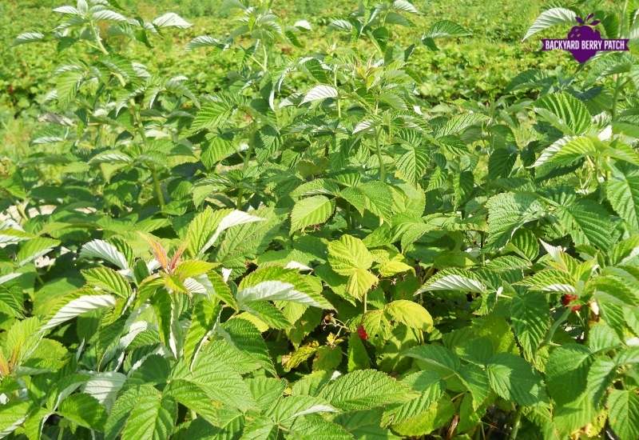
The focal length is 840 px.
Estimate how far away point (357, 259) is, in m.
1.022
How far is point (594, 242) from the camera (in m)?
0.908
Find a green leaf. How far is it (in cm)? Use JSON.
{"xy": [364, 390], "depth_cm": 86.8}
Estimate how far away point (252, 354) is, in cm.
85.5
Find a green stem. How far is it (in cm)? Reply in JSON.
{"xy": [146, 144], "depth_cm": 126.8}
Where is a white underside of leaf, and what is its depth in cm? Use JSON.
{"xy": [275, 294], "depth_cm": 82.4}
